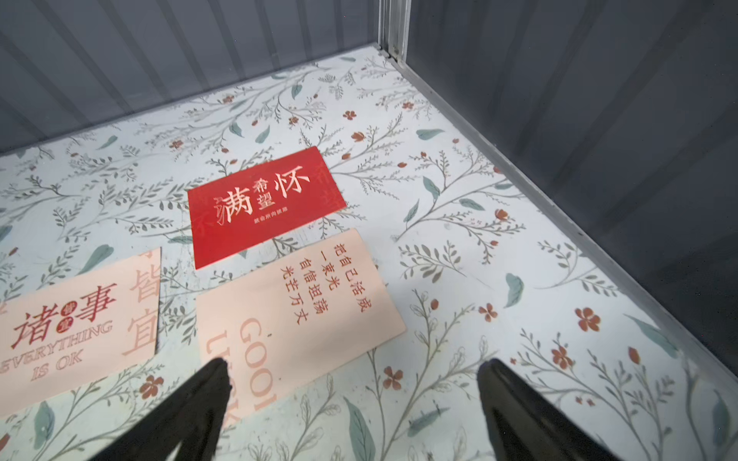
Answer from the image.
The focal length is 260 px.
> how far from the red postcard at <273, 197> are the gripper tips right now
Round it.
20 centimetres
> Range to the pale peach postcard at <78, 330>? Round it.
20 centimetres
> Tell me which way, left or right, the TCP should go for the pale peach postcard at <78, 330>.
left
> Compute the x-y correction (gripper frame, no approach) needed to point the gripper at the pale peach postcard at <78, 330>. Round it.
left 22 centimetres, then down 7 centimetres
